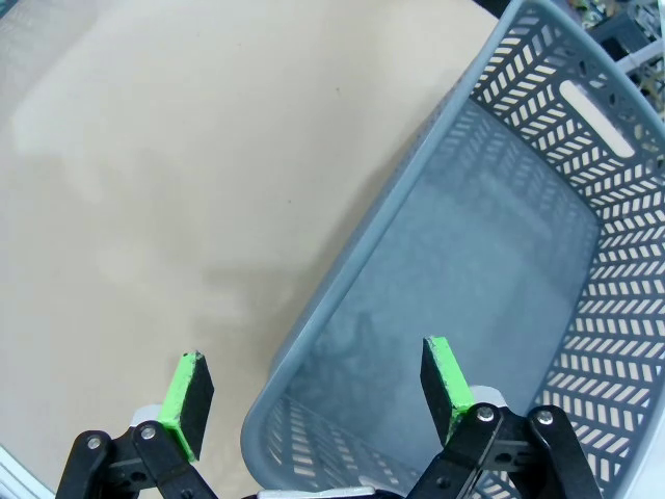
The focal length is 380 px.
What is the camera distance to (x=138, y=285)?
0.232 m

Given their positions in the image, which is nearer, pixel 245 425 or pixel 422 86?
pixel 245 425

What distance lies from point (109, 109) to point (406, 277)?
257mm

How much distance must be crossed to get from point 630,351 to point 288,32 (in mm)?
363

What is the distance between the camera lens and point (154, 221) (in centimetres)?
23.8

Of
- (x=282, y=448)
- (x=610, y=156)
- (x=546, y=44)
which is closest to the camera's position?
(x=282, y=448)

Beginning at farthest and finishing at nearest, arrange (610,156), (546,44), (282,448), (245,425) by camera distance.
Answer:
(610,156), (546,44), (282,448), (245,425)

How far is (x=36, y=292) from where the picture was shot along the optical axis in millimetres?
214

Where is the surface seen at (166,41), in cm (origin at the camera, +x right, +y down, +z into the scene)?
(-13.6, -17.7, 25.3)

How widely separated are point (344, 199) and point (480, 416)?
7.71 inches

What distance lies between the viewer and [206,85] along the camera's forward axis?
255mm

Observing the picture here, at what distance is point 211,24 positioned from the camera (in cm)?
26.2

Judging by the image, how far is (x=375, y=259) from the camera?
0.850 feet

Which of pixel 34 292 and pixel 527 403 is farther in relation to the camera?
pixel 527 403

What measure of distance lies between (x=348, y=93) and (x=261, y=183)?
101 mm

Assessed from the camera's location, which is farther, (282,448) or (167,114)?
(167,114)

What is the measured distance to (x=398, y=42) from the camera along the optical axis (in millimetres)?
292

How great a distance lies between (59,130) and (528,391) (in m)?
0.433

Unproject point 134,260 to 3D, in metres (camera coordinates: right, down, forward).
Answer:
(-0.134, 0.002, 0.233)

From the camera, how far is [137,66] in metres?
0.246

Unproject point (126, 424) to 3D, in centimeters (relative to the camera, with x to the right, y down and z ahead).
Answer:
(-14.3, 11.6, 21.8)

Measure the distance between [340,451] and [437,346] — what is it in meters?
0.113

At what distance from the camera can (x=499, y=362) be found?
269 millimetres
